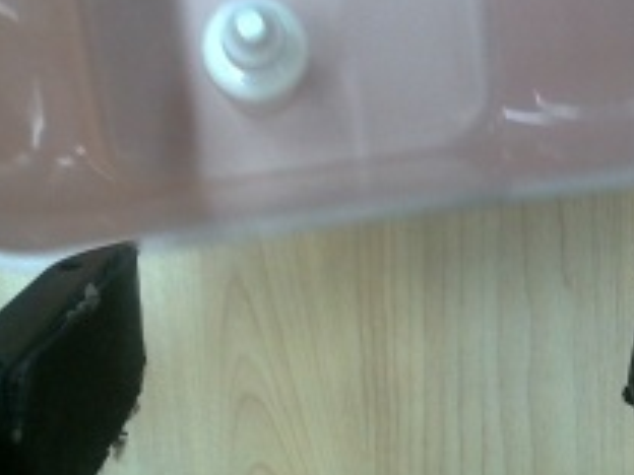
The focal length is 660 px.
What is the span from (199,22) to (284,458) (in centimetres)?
16.9

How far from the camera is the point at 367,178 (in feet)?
0.817

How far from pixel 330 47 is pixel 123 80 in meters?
0.075

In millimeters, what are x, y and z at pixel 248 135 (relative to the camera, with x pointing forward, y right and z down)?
(243, -25, -37)

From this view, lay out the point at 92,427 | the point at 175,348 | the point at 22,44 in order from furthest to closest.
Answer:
the point at 175,348
the point at 22,44
the point at 92,427

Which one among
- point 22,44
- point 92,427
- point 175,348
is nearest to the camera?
point 92,427

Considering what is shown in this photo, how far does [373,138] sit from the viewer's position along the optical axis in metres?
0.246

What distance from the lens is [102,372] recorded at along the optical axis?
0.278 feet

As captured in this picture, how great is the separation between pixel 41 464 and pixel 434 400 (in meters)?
0.213

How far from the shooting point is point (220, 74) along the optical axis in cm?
23.9

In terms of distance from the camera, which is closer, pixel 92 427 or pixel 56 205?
pixel 92 427

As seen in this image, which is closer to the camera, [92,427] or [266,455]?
[92,427]

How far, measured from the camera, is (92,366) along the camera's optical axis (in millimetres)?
82

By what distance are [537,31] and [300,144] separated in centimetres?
9.6

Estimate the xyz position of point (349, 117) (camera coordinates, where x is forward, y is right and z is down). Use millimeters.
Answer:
(244, 12, -44)

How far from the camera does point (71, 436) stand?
0.076m

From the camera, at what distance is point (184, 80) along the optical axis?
0.783 ft

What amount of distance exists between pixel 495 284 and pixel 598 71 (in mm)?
88

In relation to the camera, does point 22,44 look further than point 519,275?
No

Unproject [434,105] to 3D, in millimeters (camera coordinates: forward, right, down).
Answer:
(245, 43, -49)

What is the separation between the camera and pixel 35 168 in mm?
235

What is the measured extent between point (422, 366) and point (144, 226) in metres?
0.120

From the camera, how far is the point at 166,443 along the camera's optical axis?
25.9 cm
